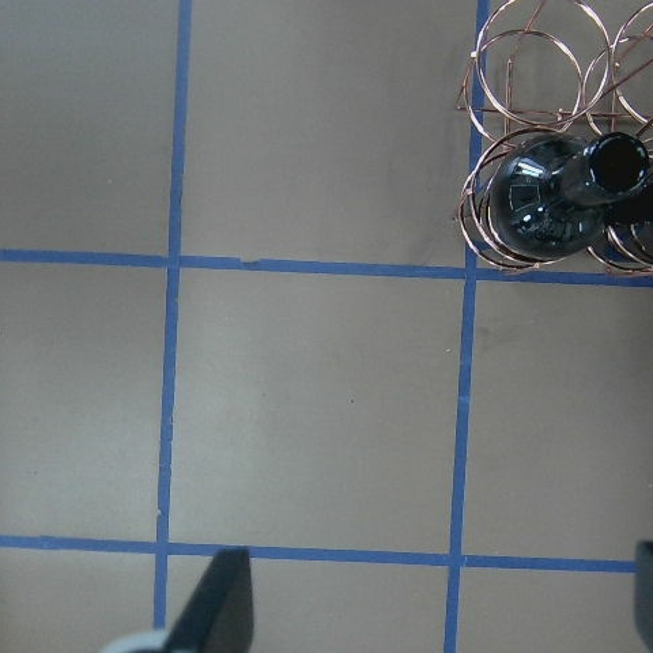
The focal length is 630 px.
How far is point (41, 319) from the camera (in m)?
0.519
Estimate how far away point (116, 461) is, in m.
0.523
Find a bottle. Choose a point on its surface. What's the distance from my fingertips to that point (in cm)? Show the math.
Where the fingertips would meet: pixel (439, 558), depth ≈ 16.0 cm
Bottle: pixel (554, 187), depth ≈ 31.7 cm
Ahead = object depth − fingertip depth = 31.7 − 16.0 = 15.7 cm
Right of the fingertips ≈ 6.8 cm
Down from the fingertips ≈ -12.8 cm
Straight-line distance = √(ahead² + right² + down²) = √(15.7² + 6.8² + (-12.8)²) = 21.4 cm
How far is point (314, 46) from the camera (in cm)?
51.3
